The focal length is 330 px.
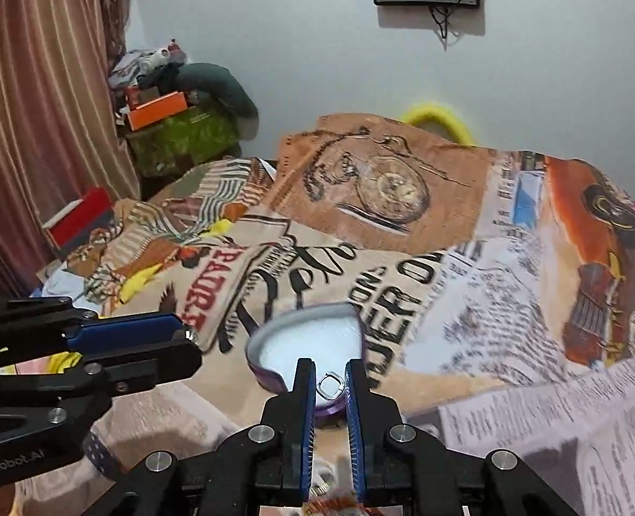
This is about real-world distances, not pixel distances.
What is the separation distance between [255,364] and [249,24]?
1.64 metres

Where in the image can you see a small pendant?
(328,386)

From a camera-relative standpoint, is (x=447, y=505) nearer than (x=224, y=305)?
Yes

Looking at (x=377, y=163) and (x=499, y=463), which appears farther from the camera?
(x=377, y=163)

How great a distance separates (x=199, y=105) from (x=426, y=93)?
1047 millimetres

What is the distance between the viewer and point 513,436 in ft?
0.55

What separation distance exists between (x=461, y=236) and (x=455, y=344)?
280 mm

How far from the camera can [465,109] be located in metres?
1.13

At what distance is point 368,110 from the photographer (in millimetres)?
1342

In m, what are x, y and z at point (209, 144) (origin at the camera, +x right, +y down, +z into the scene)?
(-0.551, -0.588, 1.562)

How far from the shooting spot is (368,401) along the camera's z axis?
3.54 inches

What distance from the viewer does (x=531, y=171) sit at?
0.57 m

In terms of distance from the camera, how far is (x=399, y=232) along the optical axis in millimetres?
512

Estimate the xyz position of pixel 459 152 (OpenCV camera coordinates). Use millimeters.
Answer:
(306, -236, 646)

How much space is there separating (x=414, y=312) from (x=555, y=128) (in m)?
1.20

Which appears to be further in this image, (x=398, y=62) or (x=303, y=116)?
(x=303, y=116)

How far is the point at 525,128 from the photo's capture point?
1035 millimetres

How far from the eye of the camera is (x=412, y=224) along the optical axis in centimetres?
52.0
